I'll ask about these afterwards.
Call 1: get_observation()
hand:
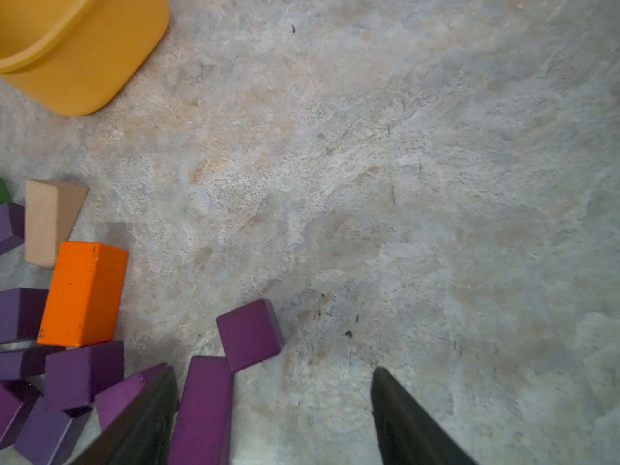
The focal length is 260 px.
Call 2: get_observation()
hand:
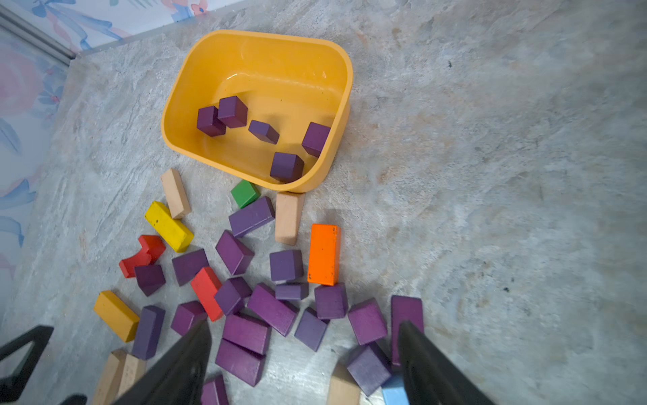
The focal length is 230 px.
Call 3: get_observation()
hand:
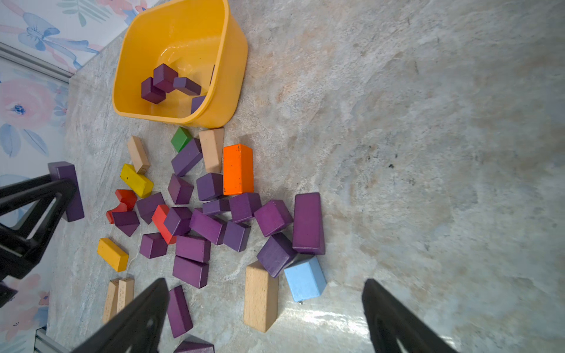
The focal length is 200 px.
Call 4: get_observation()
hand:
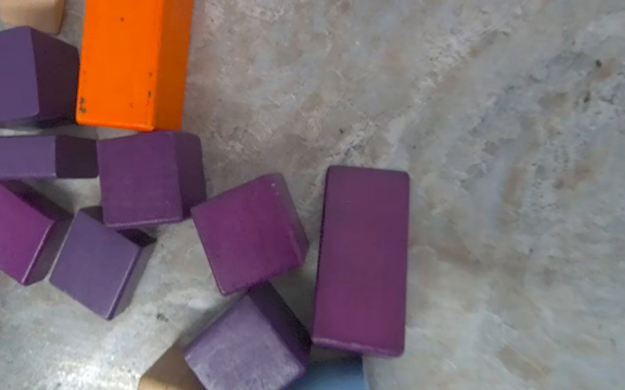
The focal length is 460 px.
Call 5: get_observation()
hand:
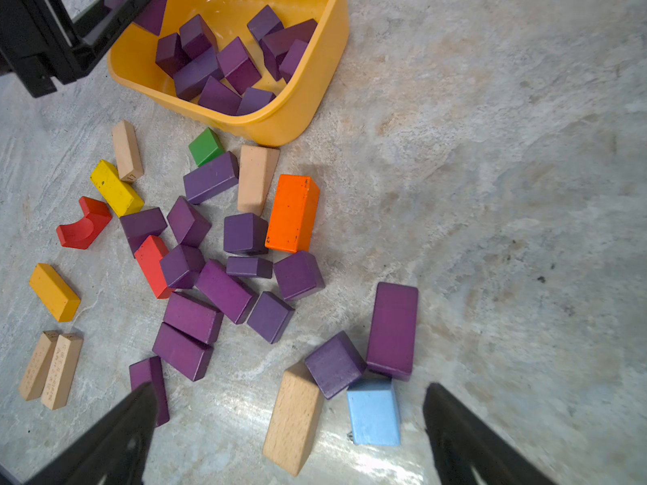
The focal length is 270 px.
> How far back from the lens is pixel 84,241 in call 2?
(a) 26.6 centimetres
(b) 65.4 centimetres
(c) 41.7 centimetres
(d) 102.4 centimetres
(c)
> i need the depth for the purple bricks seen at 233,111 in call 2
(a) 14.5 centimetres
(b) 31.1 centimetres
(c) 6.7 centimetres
(b)
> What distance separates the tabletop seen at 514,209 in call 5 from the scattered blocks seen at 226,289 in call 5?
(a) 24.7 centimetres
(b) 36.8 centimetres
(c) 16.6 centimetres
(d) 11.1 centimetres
(a)
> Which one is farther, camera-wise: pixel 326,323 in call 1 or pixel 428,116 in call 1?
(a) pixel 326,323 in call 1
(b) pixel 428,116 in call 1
(b)
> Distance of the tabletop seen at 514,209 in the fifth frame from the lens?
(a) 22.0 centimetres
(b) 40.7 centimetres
(a)
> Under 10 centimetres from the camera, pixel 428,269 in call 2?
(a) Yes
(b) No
(b)
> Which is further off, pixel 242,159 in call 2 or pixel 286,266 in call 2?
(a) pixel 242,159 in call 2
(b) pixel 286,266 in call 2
(a)
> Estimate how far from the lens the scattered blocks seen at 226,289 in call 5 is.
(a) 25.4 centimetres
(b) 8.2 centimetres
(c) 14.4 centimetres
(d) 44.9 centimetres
(a)
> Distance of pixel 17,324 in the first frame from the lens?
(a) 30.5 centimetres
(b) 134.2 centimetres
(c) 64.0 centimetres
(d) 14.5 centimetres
(d)
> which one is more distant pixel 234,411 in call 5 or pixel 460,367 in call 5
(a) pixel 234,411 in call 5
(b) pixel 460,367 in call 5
(a)
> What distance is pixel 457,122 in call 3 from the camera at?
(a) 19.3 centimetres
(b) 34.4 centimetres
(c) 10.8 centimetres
(a)
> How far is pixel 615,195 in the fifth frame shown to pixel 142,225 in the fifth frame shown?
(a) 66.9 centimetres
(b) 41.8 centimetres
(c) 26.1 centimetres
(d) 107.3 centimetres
(b)
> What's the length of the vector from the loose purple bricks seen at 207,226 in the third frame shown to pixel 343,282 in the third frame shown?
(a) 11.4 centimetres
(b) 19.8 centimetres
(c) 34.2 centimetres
(b)
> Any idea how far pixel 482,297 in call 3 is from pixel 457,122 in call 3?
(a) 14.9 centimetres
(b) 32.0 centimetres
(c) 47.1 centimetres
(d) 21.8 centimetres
(a)
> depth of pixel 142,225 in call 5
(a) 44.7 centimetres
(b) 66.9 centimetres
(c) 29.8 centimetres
(c)
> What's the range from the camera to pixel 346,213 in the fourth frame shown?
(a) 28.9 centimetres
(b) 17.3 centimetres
(b)
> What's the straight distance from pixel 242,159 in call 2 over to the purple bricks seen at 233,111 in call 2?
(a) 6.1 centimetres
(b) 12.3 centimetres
(a)
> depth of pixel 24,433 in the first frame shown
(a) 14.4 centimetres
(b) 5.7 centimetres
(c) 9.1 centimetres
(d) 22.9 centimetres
(a)
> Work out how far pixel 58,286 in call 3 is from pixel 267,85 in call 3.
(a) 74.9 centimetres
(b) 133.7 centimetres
(a)
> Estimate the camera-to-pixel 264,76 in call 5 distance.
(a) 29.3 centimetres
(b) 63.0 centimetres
(a)
